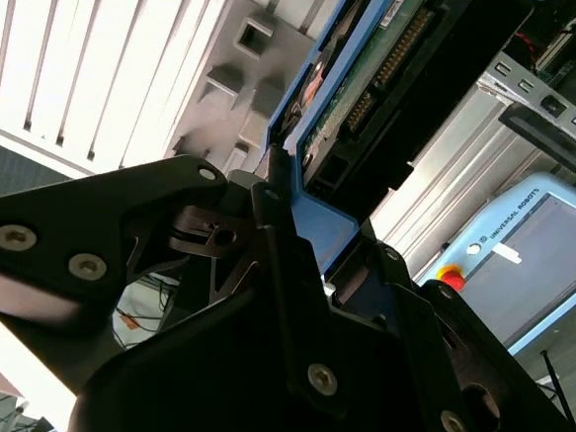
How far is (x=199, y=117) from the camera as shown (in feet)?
1.49

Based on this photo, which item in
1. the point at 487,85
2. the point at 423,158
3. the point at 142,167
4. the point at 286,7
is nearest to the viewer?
the point at 142,167

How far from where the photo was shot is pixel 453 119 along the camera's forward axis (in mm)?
458

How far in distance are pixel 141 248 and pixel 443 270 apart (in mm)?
490

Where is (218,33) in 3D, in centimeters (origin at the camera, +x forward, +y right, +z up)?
(41.7, -7.4, 19.6)

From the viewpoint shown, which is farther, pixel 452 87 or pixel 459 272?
pixel 459 272

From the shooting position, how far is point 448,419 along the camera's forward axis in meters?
0.07

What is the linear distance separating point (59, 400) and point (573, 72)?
0.52m

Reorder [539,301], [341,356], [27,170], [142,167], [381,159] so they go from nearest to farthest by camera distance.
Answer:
[341,356] < [142,167] < [381,159] < [539,301] < [27,170]

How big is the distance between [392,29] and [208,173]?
74 millimetres

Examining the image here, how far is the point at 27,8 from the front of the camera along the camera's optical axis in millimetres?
405

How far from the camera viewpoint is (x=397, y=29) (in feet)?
0.39

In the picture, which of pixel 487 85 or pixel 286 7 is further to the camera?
pixel 286 7

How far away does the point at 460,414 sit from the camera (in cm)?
7.6

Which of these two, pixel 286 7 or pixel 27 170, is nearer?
pixel 286 7

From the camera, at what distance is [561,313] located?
1.941 feet

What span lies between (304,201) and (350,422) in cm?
7.6

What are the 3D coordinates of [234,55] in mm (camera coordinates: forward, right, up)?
(423, -58, 173)

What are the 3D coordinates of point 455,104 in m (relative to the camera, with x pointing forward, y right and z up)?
(0.122, 0.052, 0.035)

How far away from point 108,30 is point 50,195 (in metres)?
0.41

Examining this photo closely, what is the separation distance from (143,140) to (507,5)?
0.44 meters

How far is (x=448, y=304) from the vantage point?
11.8cm

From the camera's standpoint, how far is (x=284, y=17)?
1.334ft
